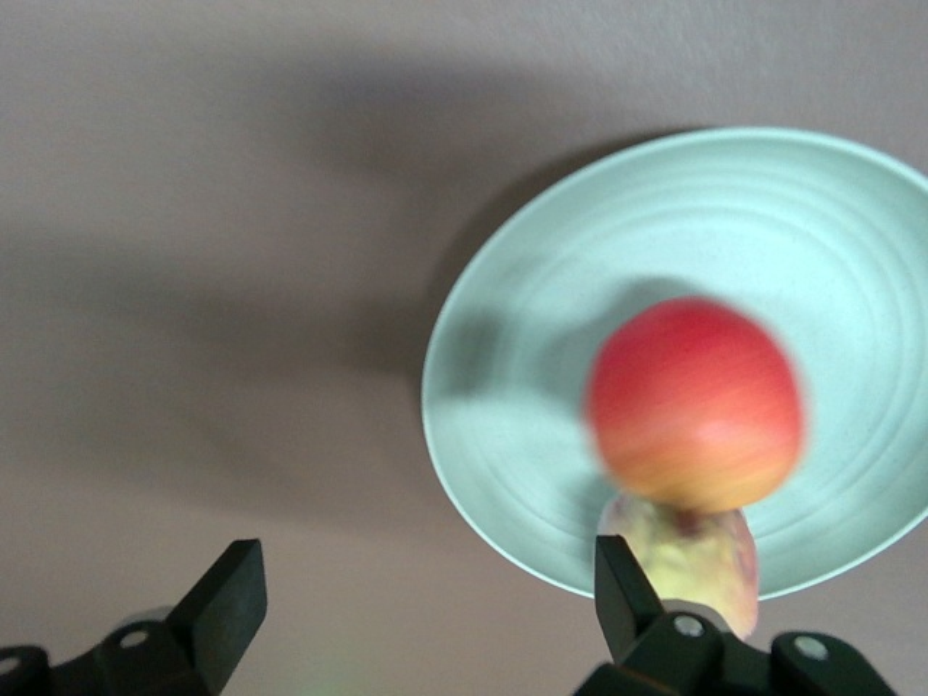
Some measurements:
* **Up or down in image to aim the jaws at the round shallow pale green plate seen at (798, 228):** up
* **the round shallow pale green plate left-right relation to gripper:** right
* **L/R offset from the fingertips to the red fruit seen at (693, 406):** right: 85 millimetres
* **lens-to-round shallow pale green plate distance:** 206 millimetres
* **TCP to the red fruit seen at (693, 406) along tool axis:** 22 millimetres
